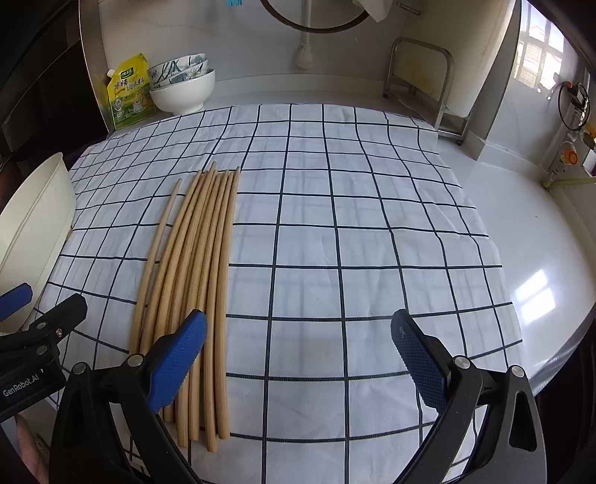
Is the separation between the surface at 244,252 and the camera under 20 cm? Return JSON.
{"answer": true}
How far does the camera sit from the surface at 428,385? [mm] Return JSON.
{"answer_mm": 64}
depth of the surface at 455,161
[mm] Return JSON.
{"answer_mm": 273}
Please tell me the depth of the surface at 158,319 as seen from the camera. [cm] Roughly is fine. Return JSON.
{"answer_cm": 13}
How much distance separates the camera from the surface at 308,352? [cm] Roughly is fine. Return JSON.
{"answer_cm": 13}
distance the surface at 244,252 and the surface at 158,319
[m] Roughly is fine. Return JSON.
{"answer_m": 0.08}
